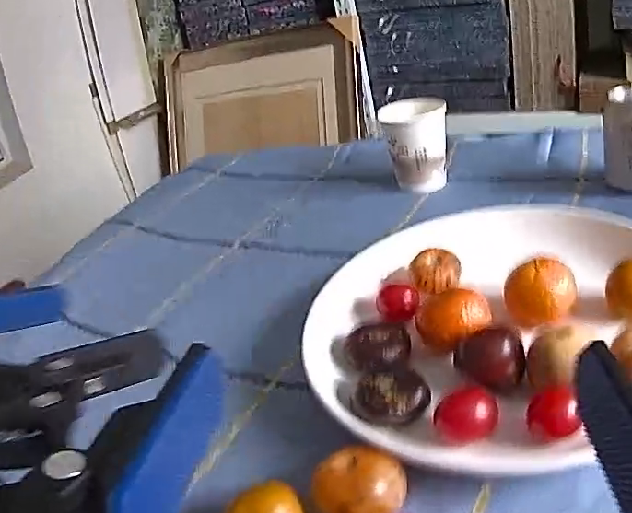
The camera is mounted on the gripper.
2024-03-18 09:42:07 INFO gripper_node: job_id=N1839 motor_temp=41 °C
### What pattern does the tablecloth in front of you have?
It has thin, pale yellowish lines running across blue cloth.

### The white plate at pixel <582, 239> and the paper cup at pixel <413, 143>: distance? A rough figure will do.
9 inches.

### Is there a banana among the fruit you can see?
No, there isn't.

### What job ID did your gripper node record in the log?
The recorded job ID is N1839.

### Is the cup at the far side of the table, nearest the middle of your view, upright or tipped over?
It is standing upright.

